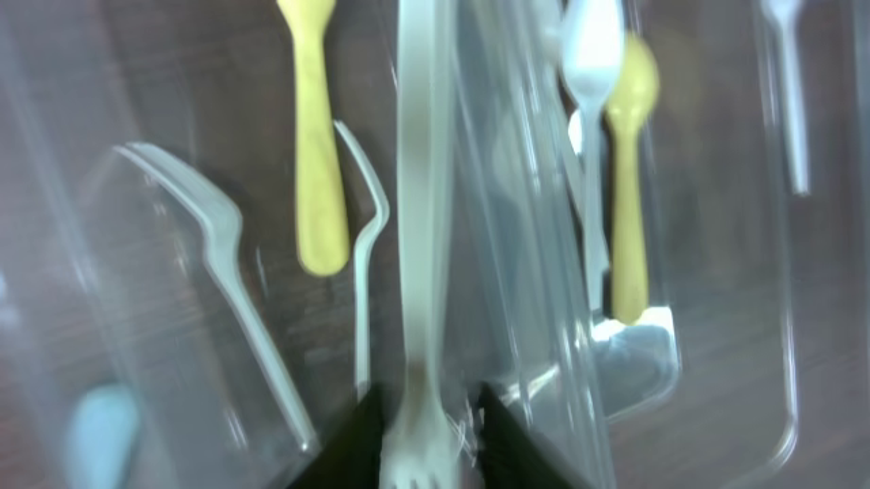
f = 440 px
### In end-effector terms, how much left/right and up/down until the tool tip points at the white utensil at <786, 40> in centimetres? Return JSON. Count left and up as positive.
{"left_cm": -22, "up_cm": 7}

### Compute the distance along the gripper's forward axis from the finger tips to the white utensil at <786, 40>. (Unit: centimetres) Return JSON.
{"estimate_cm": 23}

